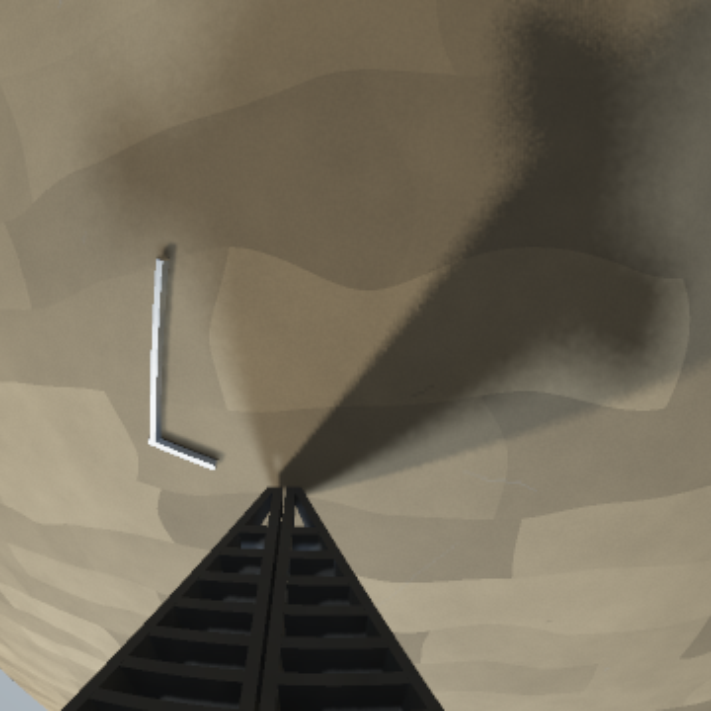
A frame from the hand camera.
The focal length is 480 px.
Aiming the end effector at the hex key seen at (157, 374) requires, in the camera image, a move up.
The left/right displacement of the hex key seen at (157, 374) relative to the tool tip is 3 cm to the left.
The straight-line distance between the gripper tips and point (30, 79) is 13 cm.
